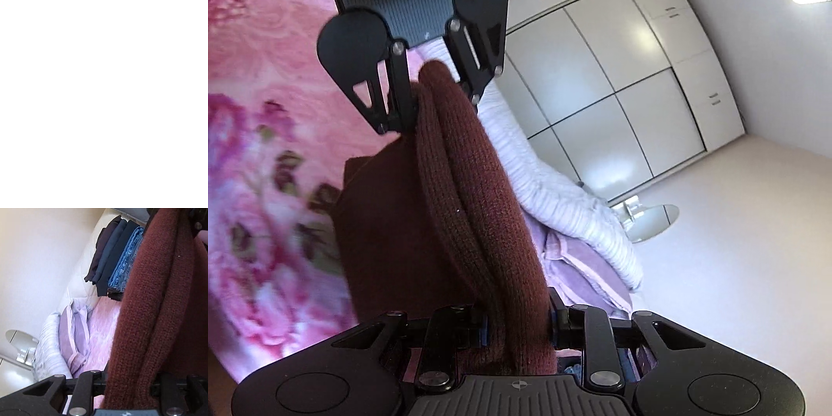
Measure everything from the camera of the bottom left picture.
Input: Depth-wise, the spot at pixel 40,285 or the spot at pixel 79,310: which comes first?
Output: the spot at pixel 79,310
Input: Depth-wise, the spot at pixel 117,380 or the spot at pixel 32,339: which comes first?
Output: the spot at pixel 117,380
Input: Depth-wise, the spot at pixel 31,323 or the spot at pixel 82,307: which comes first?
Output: the spot at pixel 82,307
